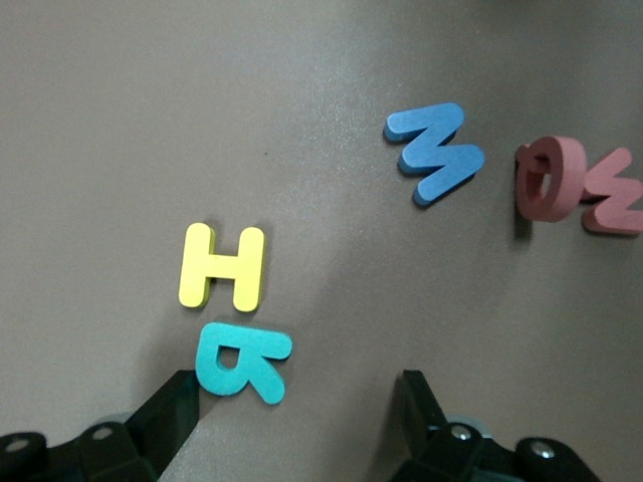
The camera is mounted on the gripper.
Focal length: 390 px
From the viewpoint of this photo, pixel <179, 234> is 6 inches away.
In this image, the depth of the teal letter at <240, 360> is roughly 6 inches.
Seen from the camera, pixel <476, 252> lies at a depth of 6 inches.
